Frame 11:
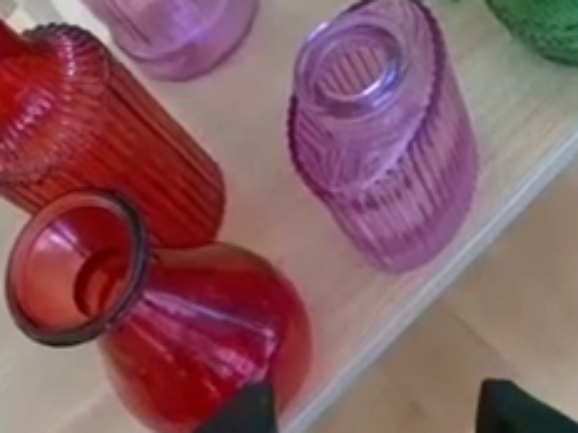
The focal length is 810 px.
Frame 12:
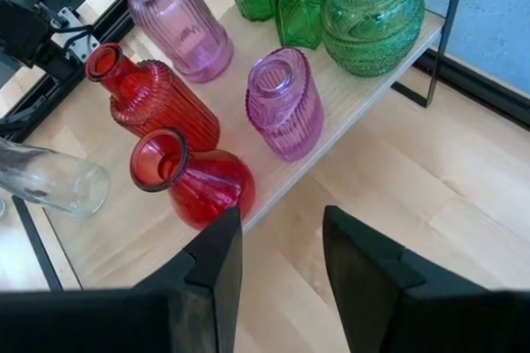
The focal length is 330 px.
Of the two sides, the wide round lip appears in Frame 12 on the left.
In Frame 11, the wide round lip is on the left.
